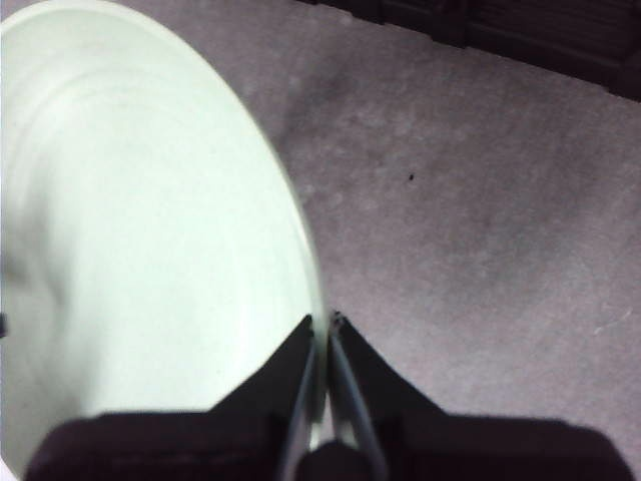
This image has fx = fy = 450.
camera to pixel (38, 33) distance pls -> 14.4 centimetres
Can you tell if pixel (483, 413) is closer to the camera than pixel (248, 196)? Reply YES or NO. -> NO
Estimate the distance from the camera to pixel (102, 126). -> 15.9 centimetres
